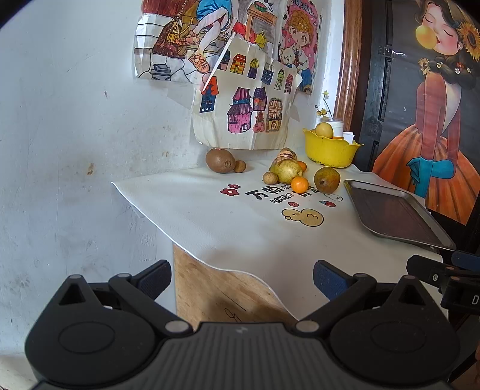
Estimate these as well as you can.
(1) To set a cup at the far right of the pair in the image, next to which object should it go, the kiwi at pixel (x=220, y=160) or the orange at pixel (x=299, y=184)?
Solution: the orange
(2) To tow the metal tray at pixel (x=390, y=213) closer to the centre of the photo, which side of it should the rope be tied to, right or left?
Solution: left
